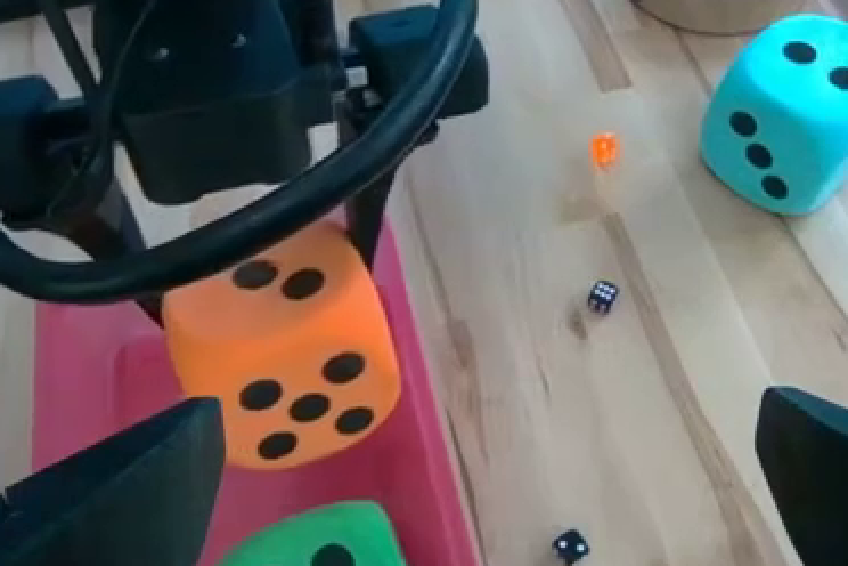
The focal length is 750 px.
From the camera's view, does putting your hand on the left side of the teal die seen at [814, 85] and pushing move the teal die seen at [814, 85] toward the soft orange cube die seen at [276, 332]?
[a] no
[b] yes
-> a
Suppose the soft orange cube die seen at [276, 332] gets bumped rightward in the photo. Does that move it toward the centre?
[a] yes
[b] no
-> a
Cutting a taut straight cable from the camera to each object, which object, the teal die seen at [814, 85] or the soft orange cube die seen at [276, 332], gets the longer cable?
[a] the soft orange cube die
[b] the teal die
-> b
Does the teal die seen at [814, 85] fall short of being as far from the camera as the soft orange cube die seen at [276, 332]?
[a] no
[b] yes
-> a
